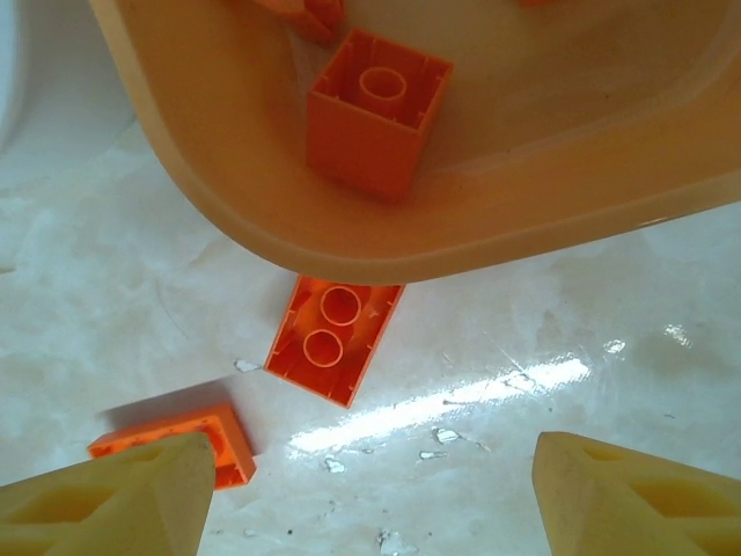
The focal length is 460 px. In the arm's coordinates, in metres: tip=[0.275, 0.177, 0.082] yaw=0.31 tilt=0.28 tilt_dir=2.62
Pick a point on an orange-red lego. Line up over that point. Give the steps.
Orange-red lego: at (332, 327)
Going straight down, the gripper lands at: (410, 330)
Gap right in the image ≈ -0.023 m
Gap up in the image ≈ 0.007 m
Image right, in the arm's axes = (cos(yaw), sin(yaw)) = (cos(0.31), sin(0.31)) = (0.952, 0.305)
Image up, in the arm's axes = (-sin(yaw), cos(yaw)) = (-0.305, 0.952)
Move = gap right × image right + gap up × image up = -0.023 × (0.952, 0.305) + 0.007 × (-0.305, 0.952) = (-0.024, 0.000) m
Target = tip + move = (0.275, 0.177) + (-0.024, 0.000) = (0.251, 0.177) m
Distance to move = √((-0.024)² + 0.000²) = 0.024 m
Lined up before moving (within 0.02 m)? 0.024 ≥ 0.02, so no
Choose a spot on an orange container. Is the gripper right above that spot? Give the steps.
Orange container: at (587, 126)
Going straight down, the gripper lands at: (410, 330)
Gap right in the image ≈ 0.051 m
Gap up in the image ≈ 0.069 m
Image right, in the arm's axes = (cos(yaw), sin(yaw)) = (cos(0.31), sin(0.31)) = (0.952, 0.305)
Image up, in the arm's axes = (-sin(yaw), cos(yaw)) = (-0.305, 0.952)
Move = gap right × image right + gap up × image up = 0.051 × (0.952, 0.305) + 0.069 × (-0.305, 0.952) = (0.028, 0.081) m
Target = tip + move = (0.275, 0.177) + (0.028, 0.081) = (0.303, 0.258) m
Distance to move = √(0.028² + 0.081²) = 0.086 m
Lined up (within 0.02 m)? 0.086 ≥ 0.02, so no
